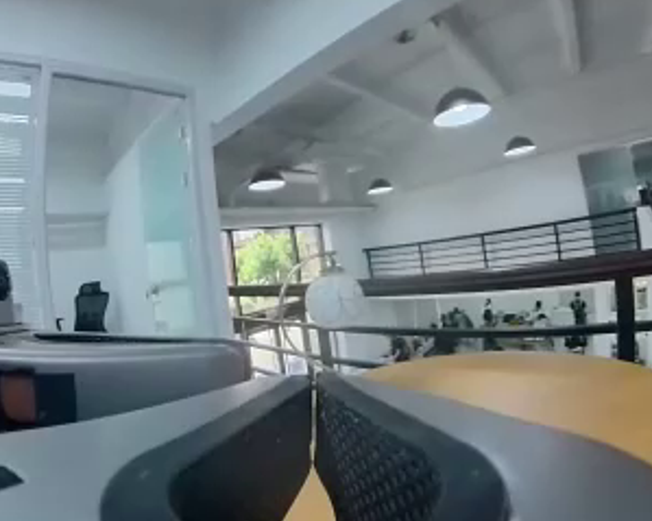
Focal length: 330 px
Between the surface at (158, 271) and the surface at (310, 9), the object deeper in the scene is the surface at (158, 271).
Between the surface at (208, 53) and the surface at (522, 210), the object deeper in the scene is the surface at (522, 210).
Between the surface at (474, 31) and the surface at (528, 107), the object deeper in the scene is the surface at (528, 107).
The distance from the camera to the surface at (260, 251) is 19.1 feet.
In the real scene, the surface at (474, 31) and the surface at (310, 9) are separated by 10.3 feet, point to point.
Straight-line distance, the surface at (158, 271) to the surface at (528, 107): 20.0 feet.
